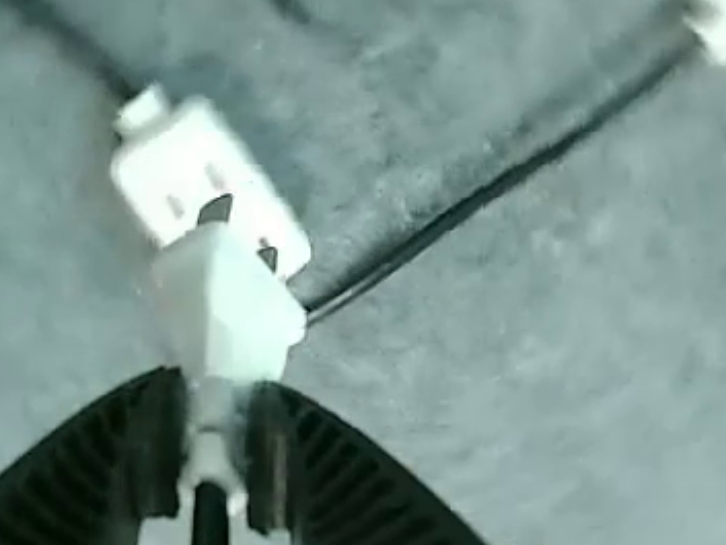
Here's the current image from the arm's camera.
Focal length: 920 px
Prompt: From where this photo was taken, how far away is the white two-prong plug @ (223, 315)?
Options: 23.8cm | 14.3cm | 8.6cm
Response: 14.3cm

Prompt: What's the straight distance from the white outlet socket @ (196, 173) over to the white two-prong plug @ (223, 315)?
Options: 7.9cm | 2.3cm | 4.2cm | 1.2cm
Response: 7.9cm

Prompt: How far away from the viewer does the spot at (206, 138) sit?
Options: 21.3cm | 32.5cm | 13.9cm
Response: 21.3cm

